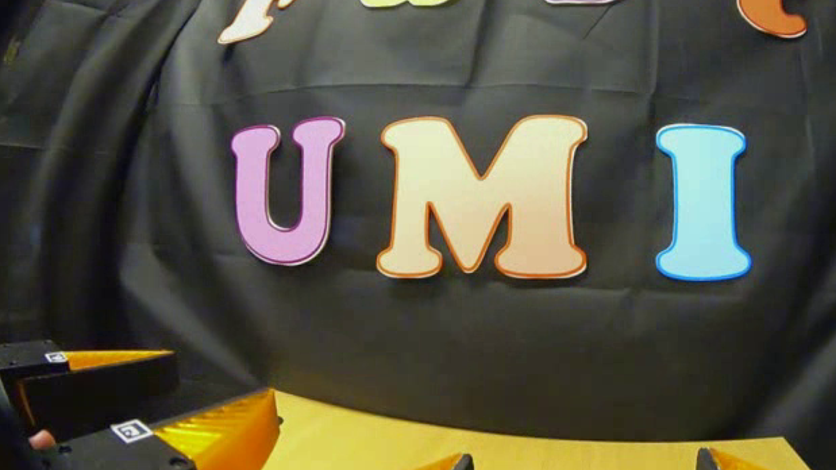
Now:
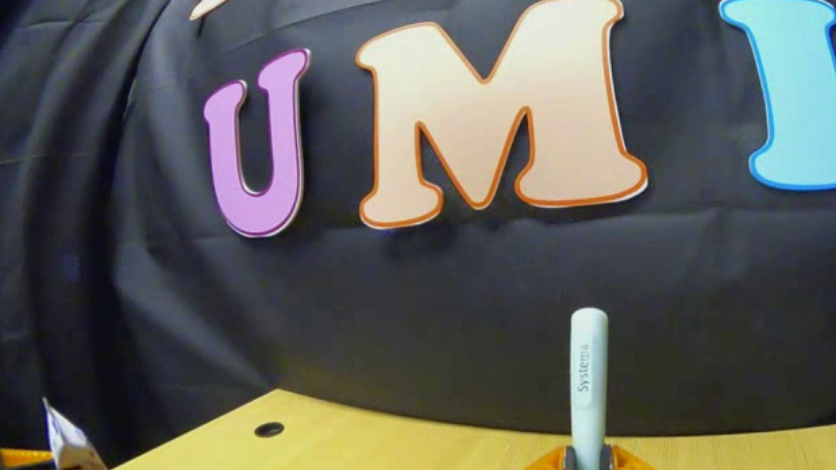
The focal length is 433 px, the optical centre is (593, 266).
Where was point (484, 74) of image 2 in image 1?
[480, 173]
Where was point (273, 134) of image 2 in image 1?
[305, 185]
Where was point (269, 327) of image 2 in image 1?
[273, 337]
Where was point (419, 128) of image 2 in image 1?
[429, 207]
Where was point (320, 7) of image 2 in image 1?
[350, 75]
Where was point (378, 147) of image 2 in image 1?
[396, 215]
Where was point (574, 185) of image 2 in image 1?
[535, 264]
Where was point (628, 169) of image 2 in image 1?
[573, 257]
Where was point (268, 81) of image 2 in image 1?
[303, 138]
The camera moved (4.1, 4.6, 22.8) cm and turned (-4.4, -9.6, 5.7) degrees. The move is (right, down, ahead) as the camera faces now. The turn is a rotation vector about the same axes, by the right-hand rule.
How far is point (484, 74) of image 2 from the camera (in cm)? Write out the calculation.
In image 1: (480, 173)
Lens distortion: too large to triangulate
Depth by eye ~ 46.1 cm
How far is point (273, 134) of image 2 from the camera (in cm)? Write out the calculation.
In image 1: (305, 185)
Lens distortion: too large to triangulate
Depth by eye ~ 46.1 cm
